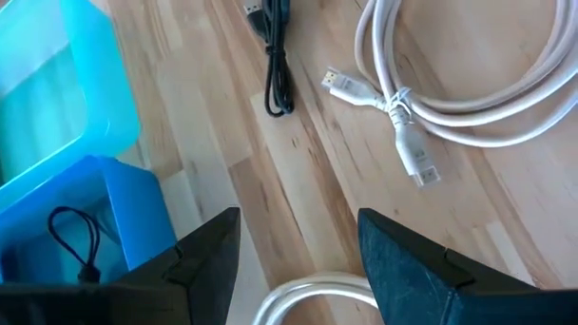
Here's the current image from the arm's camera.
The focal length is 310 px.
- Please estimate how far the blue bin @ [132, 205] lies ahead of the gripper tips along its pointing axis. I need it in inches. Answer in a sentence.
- Projected onto the approach axis, the distance from the fingertips to the blue bin @ [132, 205] comes to 5.5 in.
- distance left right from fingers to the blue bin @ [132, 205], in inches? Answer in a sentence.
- Compared with the fingertips, the blue bin @ [132, 205] sits off to the side by 5.2 in to the left.
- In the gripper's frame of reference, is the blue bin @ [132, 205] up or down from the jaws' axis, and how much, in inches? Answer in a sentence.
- The TCP, moving up or down in the gripper's own frame to center on the blue bin @ [132, 205], needs to go 2.3 in down.
